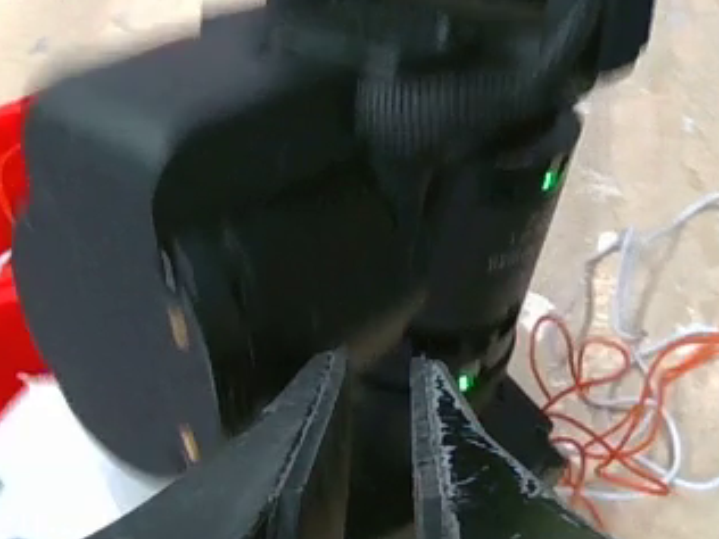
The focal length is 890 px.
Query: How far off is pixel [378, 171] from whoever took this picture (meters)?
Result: Its depth is about 0.156m.
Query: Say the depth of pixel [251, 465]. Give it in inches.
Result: It's about 3.9in away.
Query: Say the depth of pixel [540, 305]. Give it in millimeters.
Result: Somewhere near 403mm.
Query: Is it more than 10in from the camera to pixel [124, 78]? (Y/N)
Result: N.
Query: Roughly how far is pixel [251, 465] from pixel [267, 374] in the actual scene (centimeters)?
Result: About 4.3cm.
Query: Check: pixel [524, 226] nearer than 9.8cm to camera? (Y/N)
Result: N.
